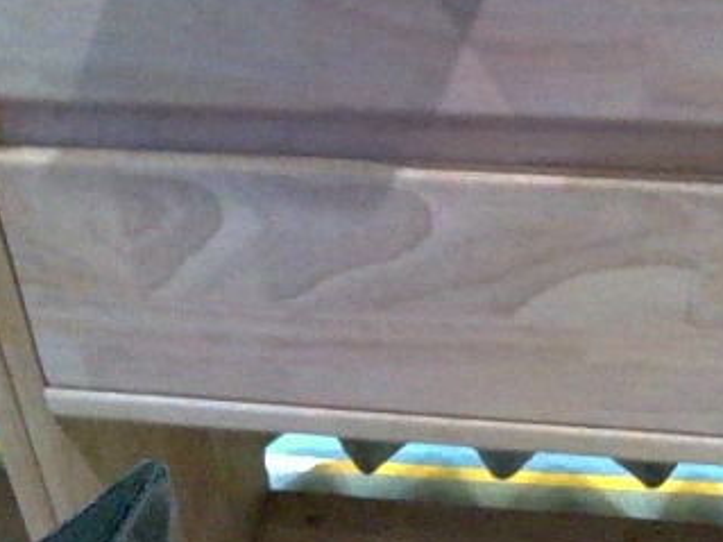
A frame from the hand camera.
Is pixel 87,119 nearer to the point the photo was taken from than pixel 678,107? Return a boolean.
false

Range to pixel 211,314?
18.1 in

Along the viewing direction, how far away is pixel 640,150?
14.4 in

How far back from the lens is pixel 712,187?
14.4 in

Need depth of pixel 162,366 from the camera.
19.1 in

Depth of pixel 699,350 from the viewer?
16.2 in

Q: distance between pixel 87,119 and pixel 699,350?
11.7 in

